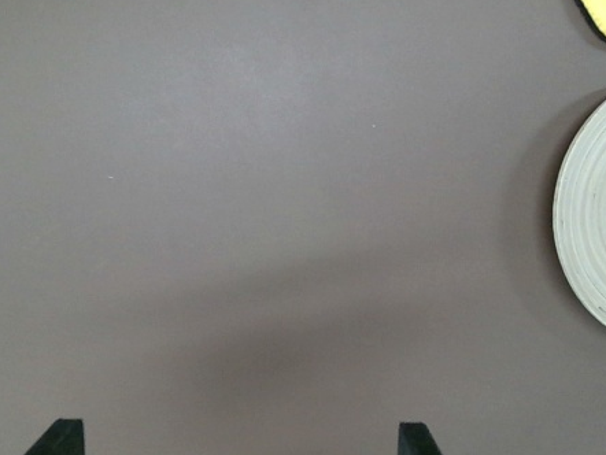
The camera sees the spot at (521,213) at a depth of 58 cm.
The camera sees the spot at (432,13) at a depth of 55 cm.
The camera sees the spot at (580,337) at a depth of 60 cm.
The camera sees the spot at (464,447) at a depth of 61 cm.
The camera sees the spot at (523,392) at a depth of 60 cm.
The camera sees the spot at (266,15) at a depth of 54 cm.
